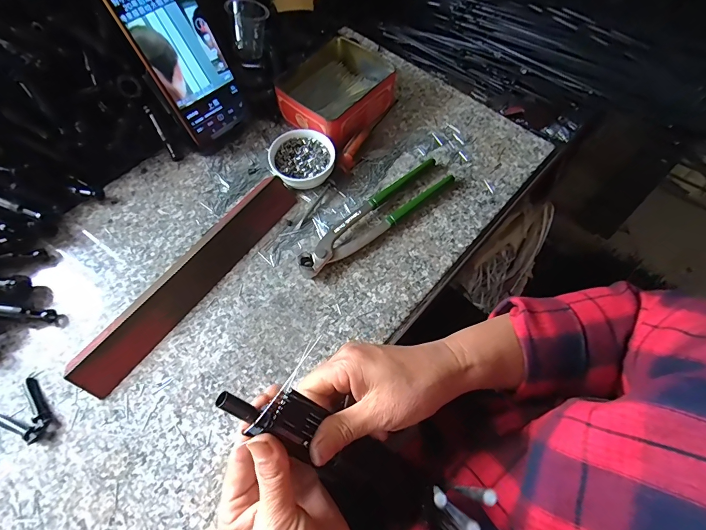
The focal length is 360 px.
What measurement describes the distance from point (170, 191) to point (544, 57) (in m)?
0.500

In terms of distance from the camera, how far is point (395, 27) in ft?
1.828

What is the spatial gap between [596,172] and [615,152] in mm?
91

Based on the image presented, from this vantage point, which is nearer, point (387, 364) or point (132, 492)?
point (387, 364)

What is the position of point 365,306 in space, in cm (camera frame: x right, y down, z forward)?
(1.2, 4.0, 35.2)

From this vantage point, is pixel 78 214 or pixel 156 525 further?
pixel 78 214

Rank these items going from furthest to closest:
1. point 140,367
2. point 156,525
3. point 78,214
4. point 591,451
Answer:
point 78,214 > point 140,367 > point 156,525 > point 591,451

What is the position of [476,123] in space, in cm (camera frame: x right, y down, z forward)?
(15.8, -18.0, 46.0)

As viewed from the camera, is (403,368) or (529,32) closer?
(403,368)

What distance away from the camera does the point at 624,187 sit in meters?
0.976

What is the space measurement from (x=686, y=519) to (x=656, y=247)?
143.0 cm

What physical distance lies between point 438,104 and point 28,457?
558mm

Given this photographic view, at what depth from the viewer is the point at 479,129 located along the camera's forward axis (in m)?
0.457

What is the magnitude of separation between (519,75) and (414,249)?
0.301 metres

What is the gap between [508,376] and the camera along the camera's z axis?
28.5 cm

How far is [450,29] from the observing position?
52.2 cm

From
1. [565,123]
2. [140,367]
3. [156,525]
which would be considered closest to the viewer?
[156,525]

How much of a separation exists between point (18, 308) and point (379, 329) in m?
0.336

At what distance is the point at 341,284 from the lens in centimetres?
36.0

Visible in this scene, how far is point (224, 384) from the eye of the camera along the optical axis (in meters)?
0.319

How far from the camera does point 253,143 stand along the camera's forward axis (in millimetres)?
445

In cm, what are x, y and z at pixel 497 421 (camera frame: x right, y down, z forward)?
(15.9, 17.2, 39.6)

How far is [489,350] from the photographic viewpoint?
27.4 centimetres
